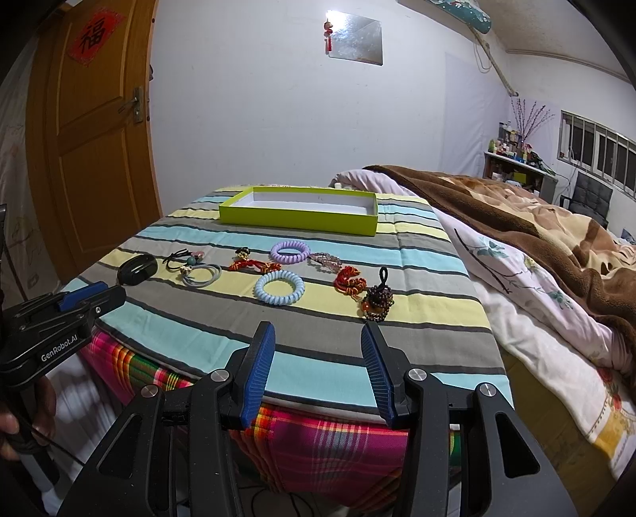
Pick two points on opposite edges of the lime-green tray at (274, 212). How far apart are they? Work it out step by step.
True span: about 29.7 cm
Edge pixels: (224, 201), (377, 214)
Span in pixels = sqrt((377 - 224)^2 + (214 - 201)^2) = 154 px
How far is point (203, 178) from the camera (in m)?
1.297
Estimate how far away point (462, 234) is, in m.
0.500
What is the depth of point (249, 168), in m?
1.351
